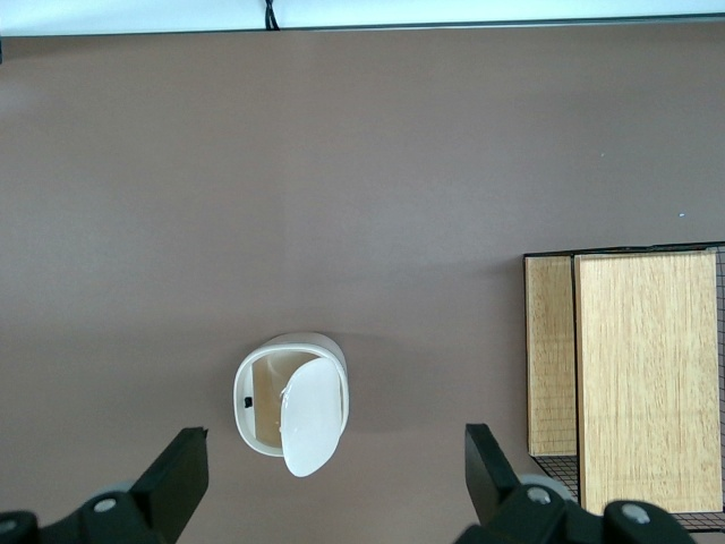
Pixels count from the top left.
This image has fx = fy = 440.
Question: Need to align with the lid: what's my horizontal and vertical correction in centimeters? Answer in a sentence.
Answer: Adjust 5.3 cm to the left and 15.2 cm down.

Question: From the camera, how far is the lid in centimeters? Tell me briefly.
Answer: Maybe 46.7 cm.

